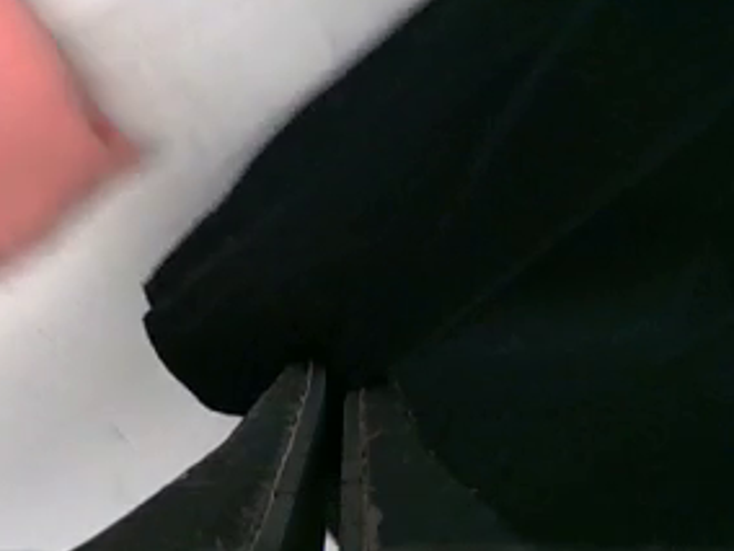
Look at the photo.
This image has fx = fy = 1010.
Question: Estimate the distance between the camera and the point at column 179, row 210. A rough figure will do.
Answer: about 298mm

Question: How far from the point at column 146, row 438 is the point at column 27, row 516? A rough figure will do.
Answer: about 42mm

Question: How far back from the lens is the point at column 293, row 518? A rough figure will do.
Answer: about 89mm

